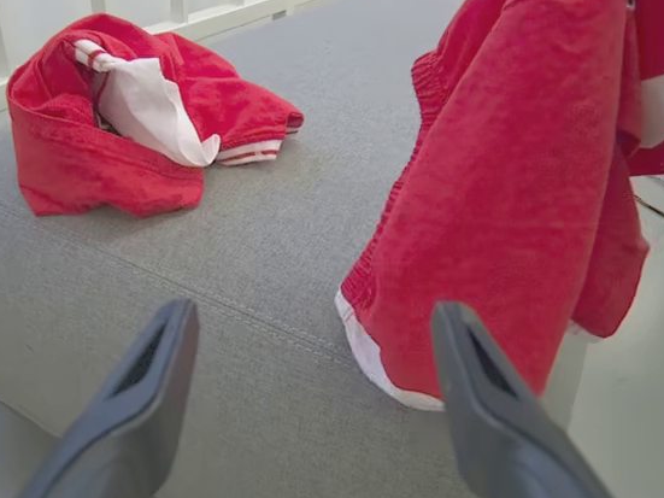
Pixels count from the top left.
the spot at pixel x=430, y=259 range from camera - 25.8 cm
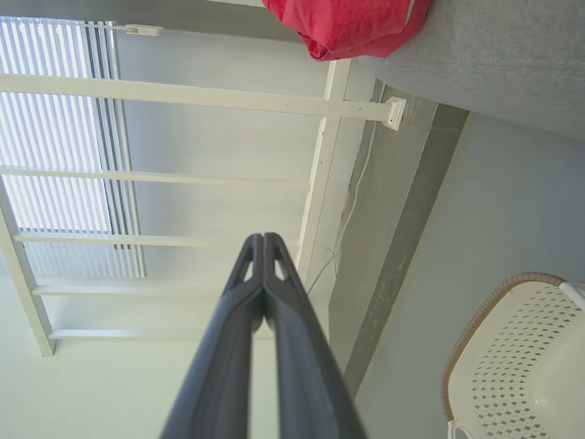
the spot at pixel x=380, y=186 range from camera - 76.2 cm
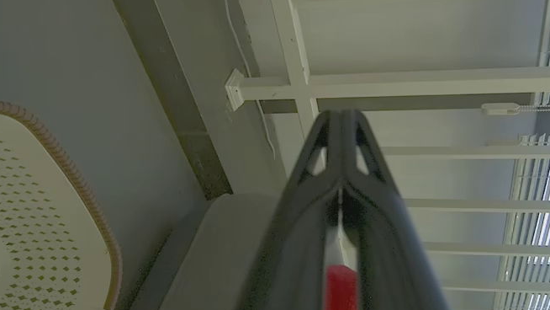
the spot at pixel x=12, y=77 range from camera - 54.2 cm
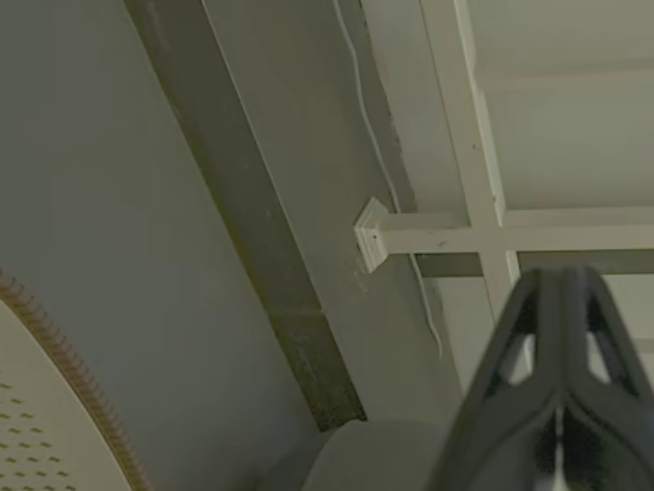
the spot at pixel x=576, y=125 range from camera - 102.6 cm
